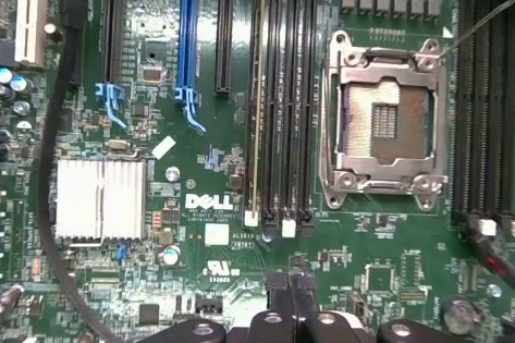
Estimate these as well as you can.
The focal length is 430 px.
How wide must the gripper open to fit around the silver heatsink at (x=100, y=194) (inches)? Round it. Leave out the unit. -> 2
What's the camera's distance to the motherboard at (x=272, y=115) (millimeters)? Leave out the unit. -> 243
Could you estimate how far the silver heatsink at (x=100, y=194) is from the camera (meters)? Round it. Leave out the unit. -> 0.23
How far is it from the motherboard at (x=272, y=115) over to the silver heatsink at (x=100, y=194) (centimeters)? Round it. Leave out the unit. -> 10
